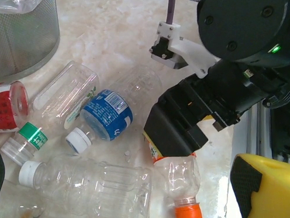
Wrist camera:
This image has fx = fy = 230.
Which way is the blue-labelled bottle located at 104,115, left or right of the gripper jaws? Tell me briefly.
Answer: left
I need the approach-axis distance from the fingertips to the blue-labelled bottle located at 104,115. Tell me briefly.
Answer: Around 182 mm to go.
